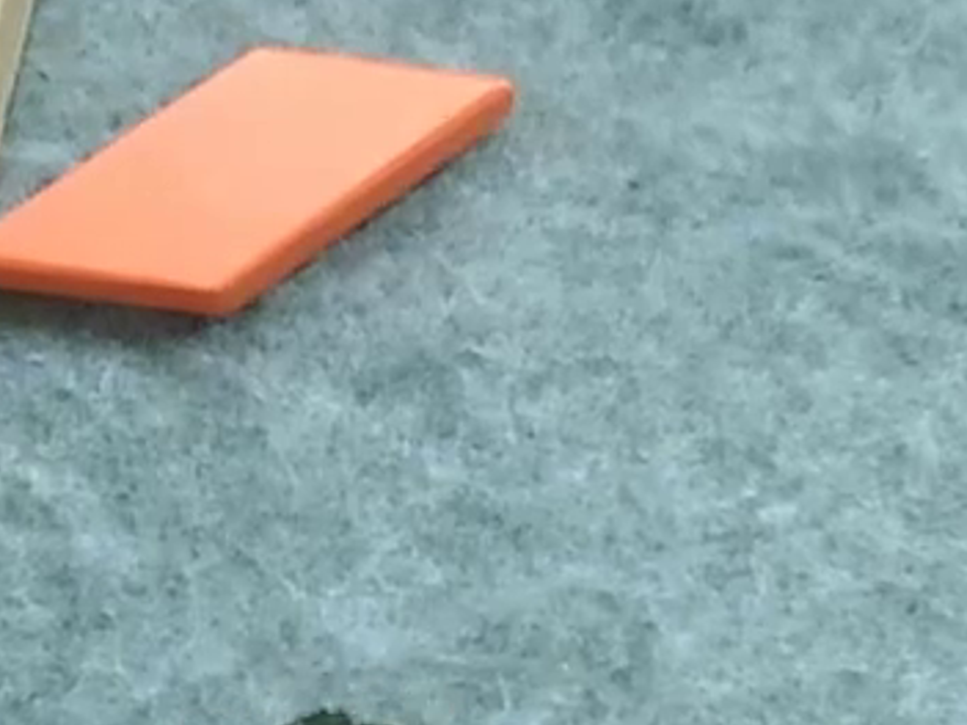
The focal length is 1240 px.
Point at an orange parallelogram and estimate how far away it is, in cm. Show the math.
Pixel: (232, 175)
Opposite edges: (179, 97), (295, 268)
Size in the image = √((295 − 179)² + (268 − 97)²) = 207 px
True size ≈ 2.7 cm
Distance from the camera = focal length × true size / size in the image = 1240 × 2.7 / 207 = 16.2 cm
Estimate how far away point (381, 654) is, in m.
0.155
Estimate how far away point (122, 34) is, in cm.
17.2
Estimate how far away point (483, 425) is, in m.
0.162
